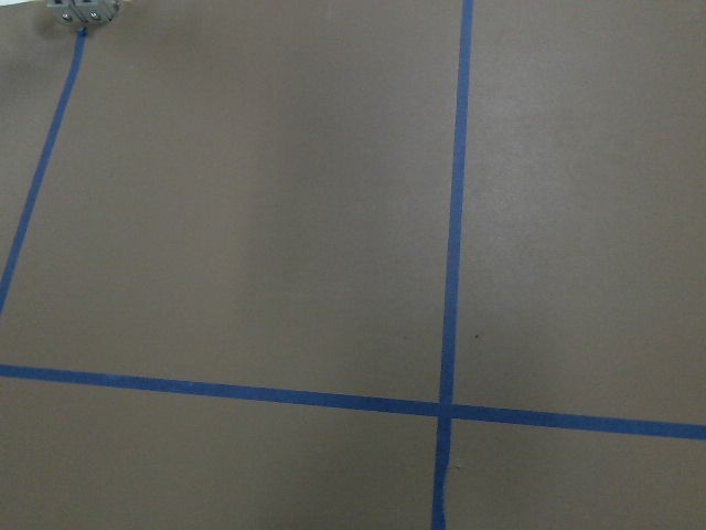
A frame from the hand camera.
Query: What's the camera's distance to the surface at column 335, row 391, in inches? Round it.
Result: 15 in.
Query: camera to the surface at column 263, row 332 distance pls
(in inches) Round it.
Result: 16 in.
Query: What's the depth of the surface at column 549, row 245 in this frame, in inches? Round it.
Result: 16 in.
